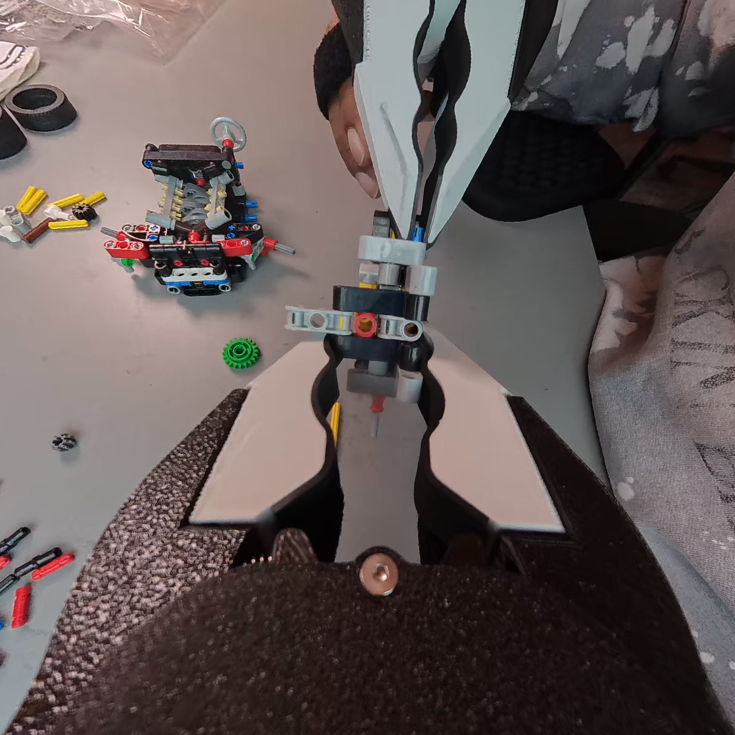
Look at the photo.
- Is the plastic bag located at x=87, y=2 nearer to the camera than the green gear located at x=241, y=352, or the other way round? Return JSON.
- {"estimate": "green gear"}
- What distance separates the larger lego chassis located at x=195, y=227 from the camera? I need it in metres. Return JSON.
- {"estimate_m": 0.225}
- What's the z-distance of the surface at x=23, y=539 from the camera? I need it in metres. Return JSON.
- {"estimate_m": 0.171}
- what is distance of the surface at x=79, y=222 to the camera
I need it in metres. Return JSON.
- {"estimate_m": 0.245}
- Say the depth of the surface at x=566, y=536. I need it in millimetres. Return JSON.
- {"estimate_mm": 61}
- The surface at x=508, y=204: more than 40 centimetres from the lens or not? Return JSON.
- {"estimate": false}
